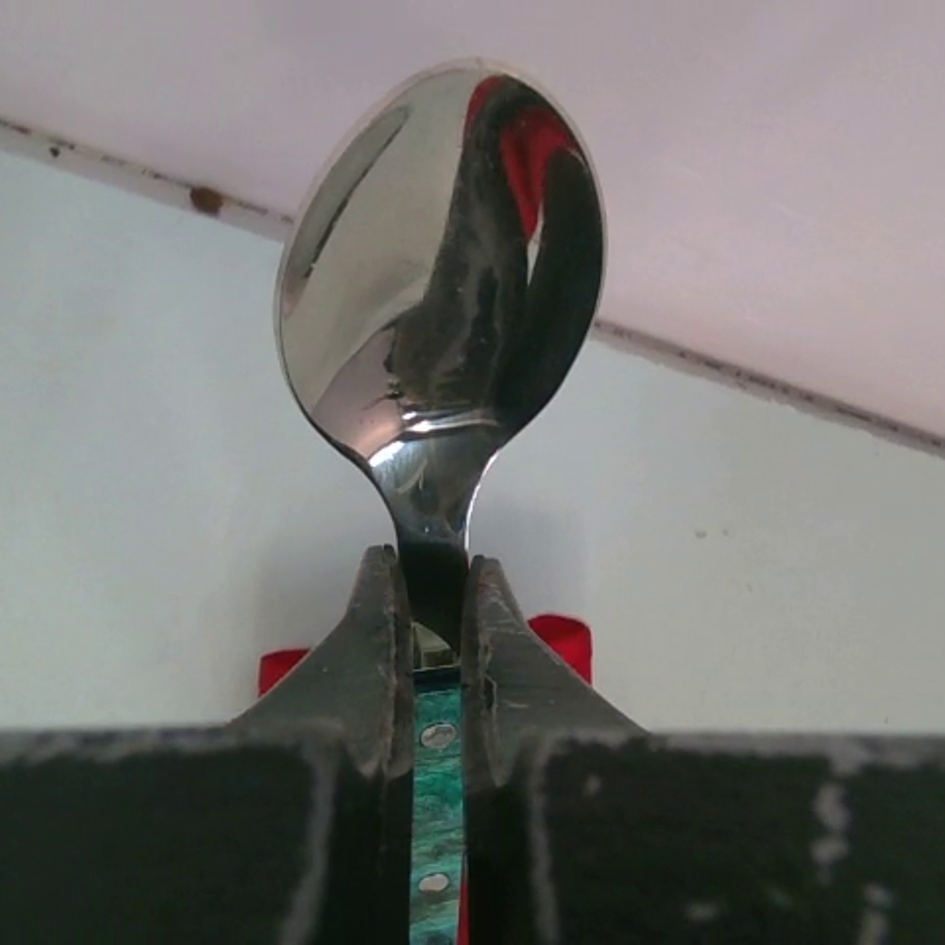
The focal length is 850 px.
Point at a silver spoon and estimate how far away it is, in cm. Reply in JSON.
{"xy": [445, 251], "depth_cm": 12.1}
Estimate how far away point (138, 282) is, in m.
0.269
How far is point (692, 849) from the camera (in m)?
0.031
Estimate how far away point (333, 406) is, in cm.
12.5
